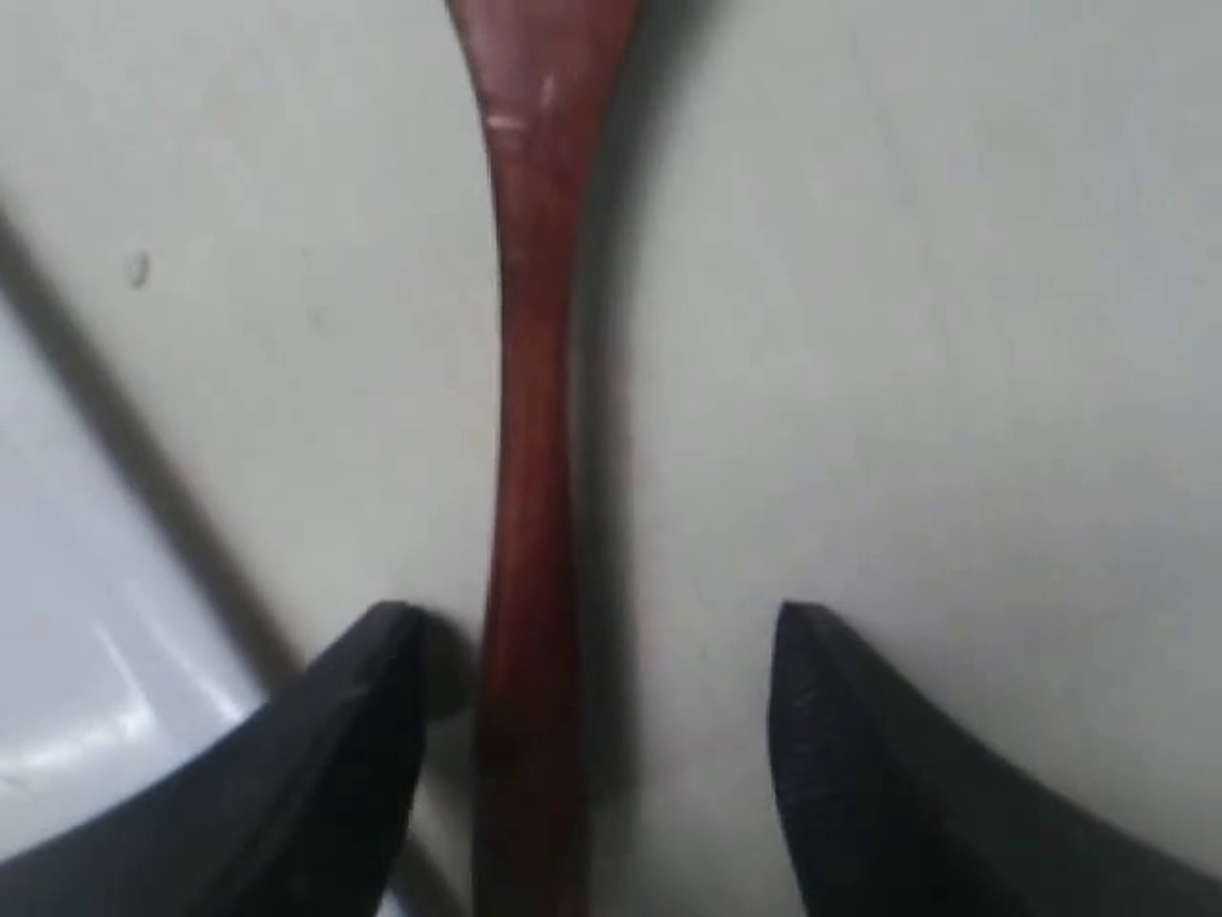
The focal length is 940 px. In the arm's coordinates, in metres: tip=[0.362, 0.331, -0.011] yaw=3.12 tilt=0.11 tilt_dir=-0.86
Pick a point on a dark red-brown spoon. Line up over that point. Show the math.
Dark red-brown spoon: pixel (545, 58)
Spot straight below the gripper: (604, 669)
Error right in the picture ≈ -0.008 m
Error up in the picture ≈ 0.073 m
Picture right, in the arm's axes = (cos(yaw), sin(yaw)) = (cos(3.12), sin(3.12)) = (-1.000, 0.022)
Picture up, in the arm's axes = (-sin(yaw), cos(yaw)) = (-0.022, -1.000)
Move = error right × picture right + error up × picture up = -0.008 × (-1.000, 0.022) + 0.073 × (-0.022, -1.000) = (0.006, -0.073) m
Goal = tip + move = (0.362, 0.331) + (0.006, -0.073) = (0.368, 0.258) m
Length of the move = √(0.006² + (-0.073)²) = 0.073 m
Lined up before the move (within 0.02 m)? 0.073 ≥ 0.02, so no
